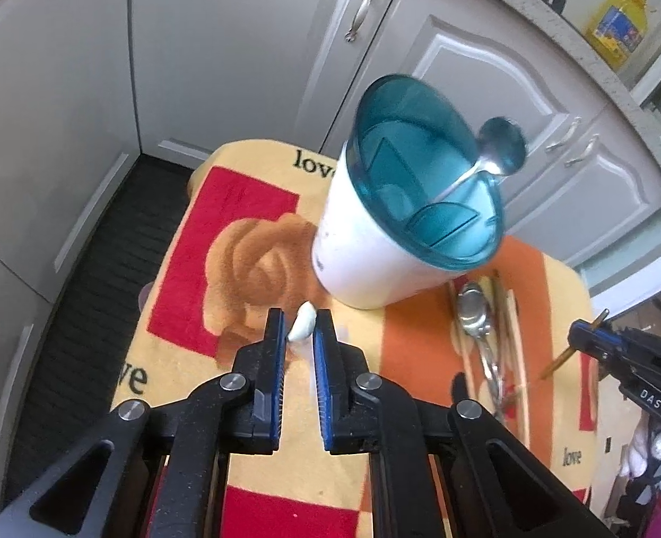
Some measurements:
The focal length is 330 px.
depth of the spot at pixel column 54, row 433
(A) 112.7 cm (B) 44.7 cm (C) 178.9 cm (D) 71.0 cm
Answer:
B
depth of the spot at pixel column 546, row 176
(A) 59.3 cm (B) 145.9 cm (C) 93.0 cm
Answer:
A
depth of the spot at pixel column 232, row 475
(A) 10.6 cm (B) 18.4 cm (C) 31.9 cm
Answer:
B
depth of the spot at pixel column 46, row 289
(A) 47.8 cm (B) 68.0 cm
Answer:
A
